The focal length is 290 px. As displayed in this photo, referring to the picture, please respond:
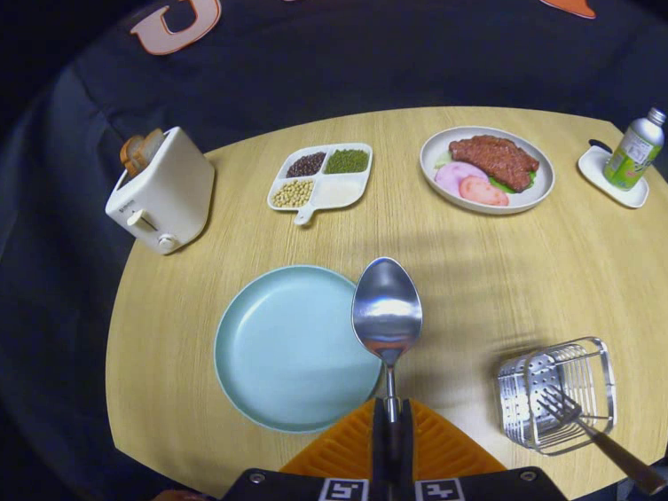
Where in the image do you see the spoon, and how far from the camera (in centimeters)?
[388,309], 15.0 centimeters

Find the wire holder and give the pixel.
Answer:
[557, 391]

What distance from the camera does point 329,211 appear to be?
0.42 m

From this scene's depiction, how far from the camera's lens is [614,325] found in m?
0.20

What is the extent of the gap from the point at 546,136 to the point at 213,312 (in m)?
0.66

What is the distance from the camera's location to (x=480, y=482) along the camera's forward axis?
0.05 m

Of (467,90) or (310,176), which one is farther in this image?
(467,90)

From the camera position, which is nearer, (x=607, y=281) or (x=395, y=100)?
(x=607, y=281)

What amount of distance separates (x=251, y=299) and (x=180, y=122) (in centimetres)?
75.5

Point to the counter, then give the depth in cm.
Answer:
(529,275), 27.7 cm

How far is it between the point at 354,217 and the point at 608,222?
0.37 metres

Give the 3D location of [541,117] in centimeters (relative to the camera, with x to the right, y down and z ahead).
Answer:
(41.9, -35.9, 45.1)

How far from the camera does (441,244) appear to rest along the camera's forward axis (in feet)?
1.10

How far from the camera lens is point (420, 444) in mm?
82

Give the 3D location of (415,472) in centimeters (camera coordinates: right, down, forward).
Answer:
(2.1, 8.0, 6.3)

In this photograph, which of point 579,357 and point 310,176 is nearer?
point 579,357

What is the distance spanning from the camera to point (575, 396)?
18.3cm

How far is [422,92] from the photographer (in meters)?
0.57

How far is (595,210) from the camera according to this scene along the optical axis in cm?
28.9

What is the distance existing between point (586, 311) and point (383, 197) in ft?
1.05
